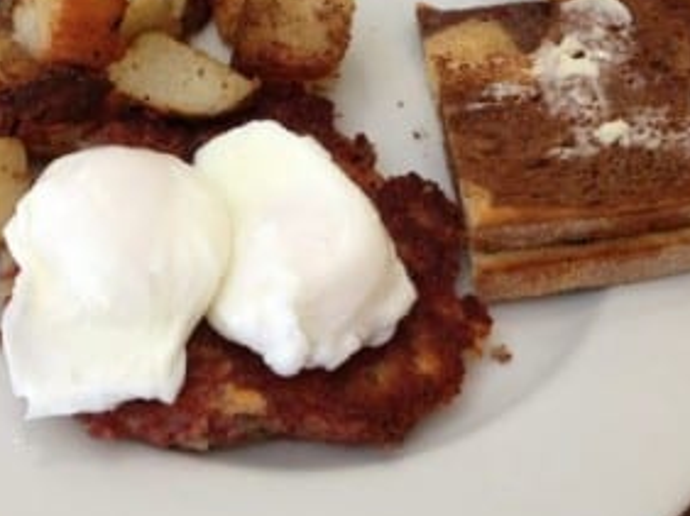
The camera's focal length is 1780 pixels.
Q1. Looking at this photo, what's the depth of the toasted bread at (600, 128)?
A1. 0.486 m.

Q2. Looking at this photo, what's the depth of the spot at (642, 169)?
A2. 0.478 m.

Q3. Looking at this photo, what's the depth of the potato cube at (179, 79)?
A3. 0.494 m.

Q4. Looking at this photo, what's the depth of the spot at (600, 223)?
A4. 0.469 m.

